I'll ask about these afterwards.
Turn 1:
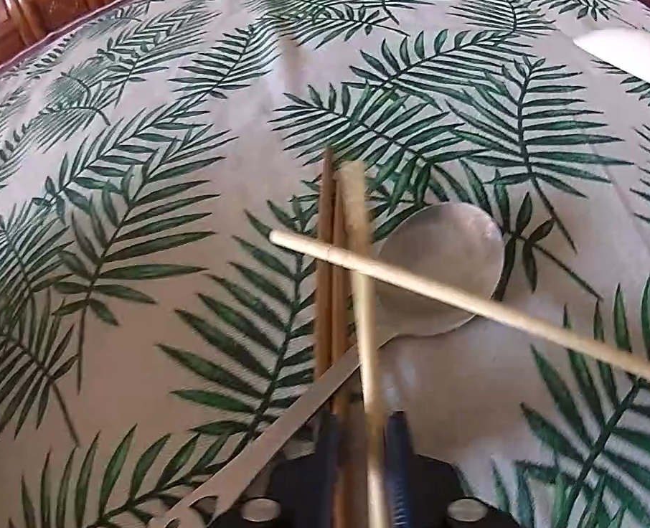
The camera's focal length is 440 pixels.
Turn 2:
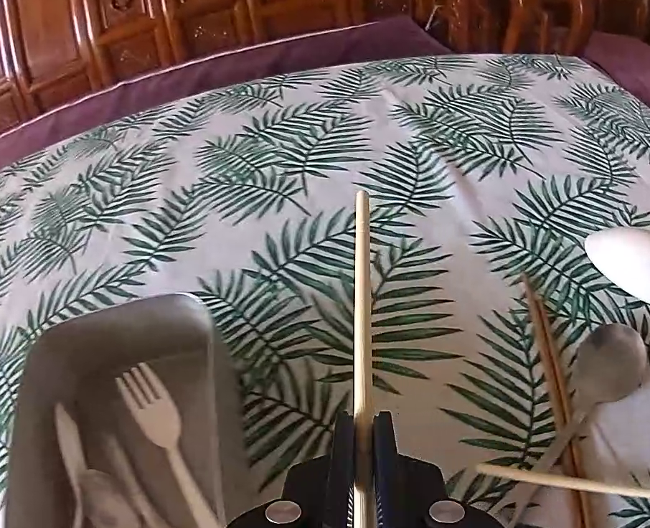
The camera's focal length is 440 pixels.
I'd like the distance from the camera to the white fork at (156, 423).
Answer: I'd estimate 22.3 centimetres.
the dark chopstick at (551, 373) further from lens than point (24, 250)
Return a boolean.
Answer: False
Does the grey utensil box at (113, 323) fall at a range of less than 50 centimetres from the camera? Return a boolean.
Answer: True
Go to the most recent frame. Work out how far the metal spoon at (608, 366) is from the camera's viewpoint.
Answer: 21.1 centimetres.
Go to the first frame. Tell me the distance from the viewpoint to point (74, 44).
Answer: Roughly 40.6 centimetres from the viewpoint.
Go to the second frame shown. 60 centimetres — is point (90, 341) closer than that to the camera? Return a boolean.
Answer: True
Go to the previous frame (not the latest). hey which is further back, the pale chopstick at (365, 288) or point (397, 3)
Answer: Point (397, 3) is further.
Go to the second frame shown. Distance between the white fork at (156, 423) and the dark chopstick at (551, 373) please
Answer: approx 22.6 centimetres
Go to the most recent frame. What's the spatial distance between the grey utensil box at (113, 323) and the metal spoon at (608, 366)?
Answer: roughly 28.7 centimetres
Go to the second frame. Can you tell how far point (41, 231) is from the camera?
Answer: Around 39.2 centimetres.
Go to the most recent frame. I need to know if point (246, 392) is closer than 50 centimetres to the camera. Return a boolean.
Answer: True
